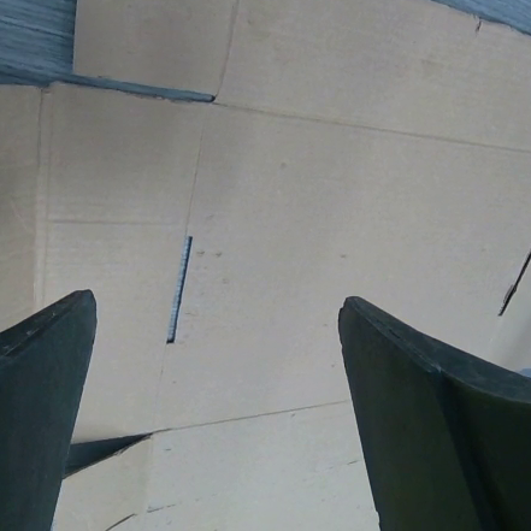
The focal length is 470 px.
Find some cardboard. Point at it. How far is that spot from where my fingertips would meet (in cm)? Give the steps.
Where the fingertips would meet: at (212, 298), depth: about 14.9 cm
Cardboard: at (155, 12), depth: about 17.2 cm
Forward = object depth - fingertip depth = 17.2 - 14.9 = 2.3 cm
Right of the fingertips: about -2.1 cm
Down from the fingertips: about -10.2 cm
Total distance = sqrt(forward^2 + right^2 + down^2) = sqrt(2.3^2 + (-2.1)^2 + (-10.2)^2) = 10.7 cm
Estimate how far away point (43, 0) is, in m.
0.158
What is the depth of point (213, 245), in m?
0.225
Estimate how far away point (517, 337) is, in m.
0.370
